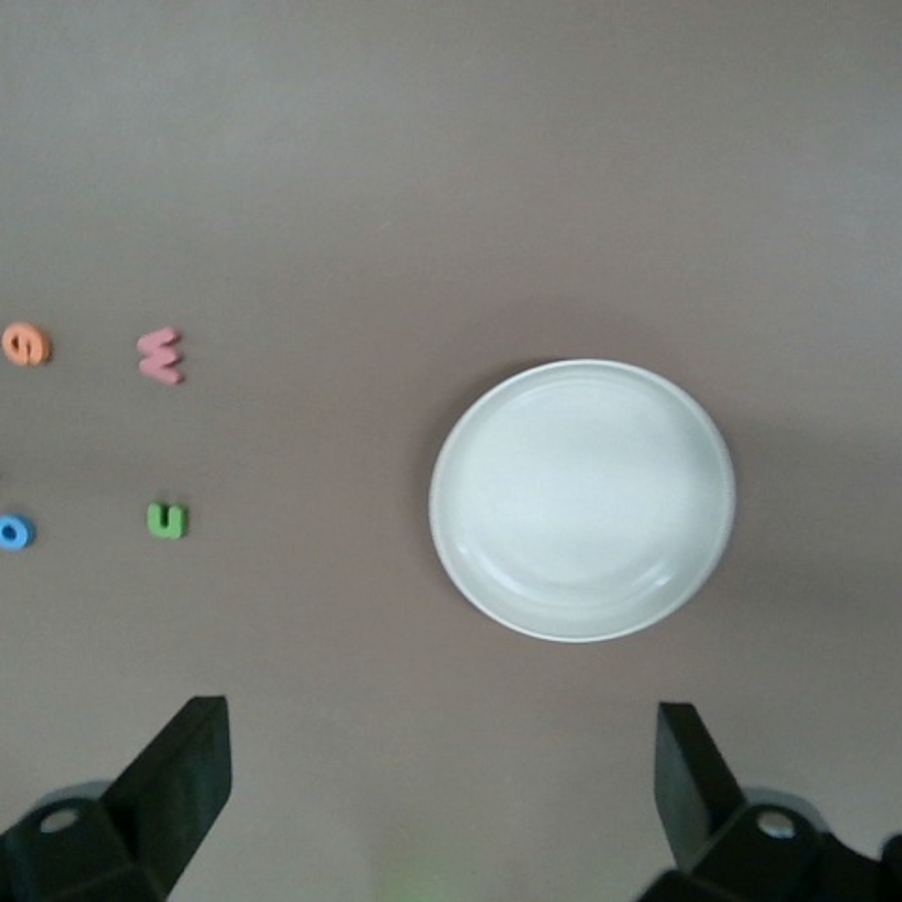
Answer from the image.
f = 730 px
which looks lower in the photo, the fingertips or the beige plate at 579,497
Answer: The fingertips.
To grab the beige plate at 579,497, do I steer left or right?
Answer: Right.
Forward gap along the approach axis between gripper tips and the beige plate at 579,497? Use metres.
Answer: 0.333 m.
